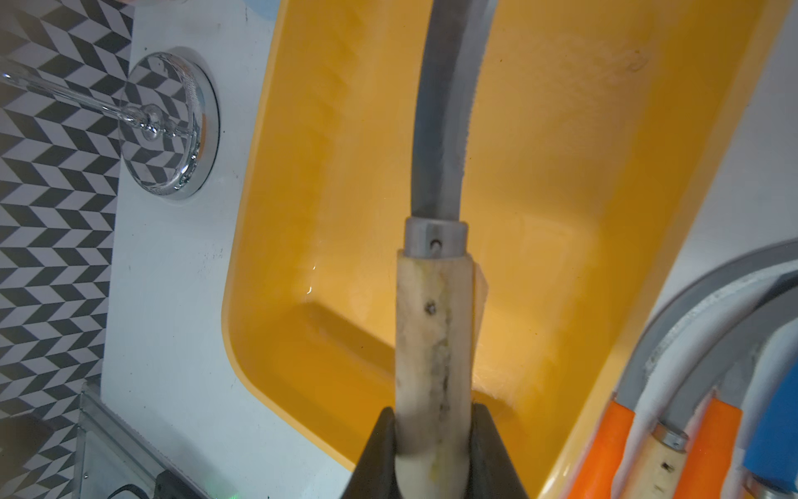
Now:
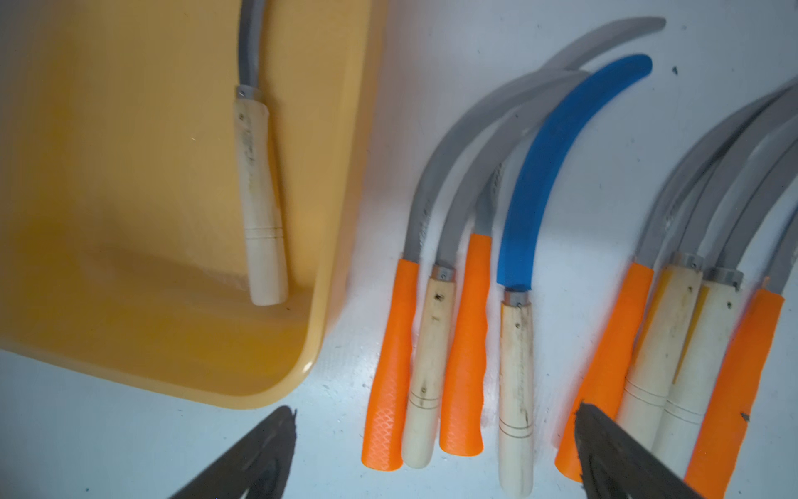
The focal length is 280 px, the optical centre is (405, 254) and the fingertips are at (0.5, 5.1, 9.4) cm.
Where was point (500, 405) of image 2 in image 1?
out of view
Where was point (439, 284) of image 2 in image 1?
[669, 452]
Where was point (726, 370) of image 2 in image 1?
out of view
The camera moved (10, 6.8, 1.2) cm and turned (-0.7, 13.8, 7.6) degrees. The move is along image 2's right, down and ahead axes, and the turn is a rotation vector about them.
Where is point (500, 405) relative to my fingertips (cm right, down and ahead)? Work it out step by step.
Match in image 1: out of view, so can't triangulate
Depth ≈ 18.9 cm
Right of the camera ≈ 6.4 cm
Down from the camera ≈ 9.6 cm
From the fingertips = (right, down, depth) - fingertips = (6.4, 9.6, 18.9) - (0.5, 5.1, 9.4) = (5.9, 4.5, 9.5) cm
Between the fingers? no
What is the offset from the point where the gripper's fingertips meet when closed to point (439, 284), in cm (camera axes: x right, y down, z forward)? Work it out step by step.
Match in image 1: (669, 452)
Lens distortion: small
Without the rotation = (669, 452) rotated by (0.7, -13.8, -7.6) degrees = (580, 388)
Shift in x = 580 - 439 = 141 px
Pixels from centre = 580 - 405 = 175 px
Depth = (focal length * move right - pixels from centre * move ahead) / shift = (280 * 10 - 175 * 1.2) / 141 = (2800 - 210) / 141 = 2590 / 141 = 18.4 cm
Right of the camera = (x - centre x) * depth / focal length = (439 - 405) * 18.4 / 280 = 2.2 cm
Down from the camera = (y - centre y) * depth / focal length = (284 - 254) * 18.4 / 280 = 2.0 cm
From the fingertips = (right, down, depth) - fingertips = (2.2, 2.0, 18.4) - (0.5, 5.1, 9.4) = (1.7, -3.1, 9.0) cm
Between the fingers? no
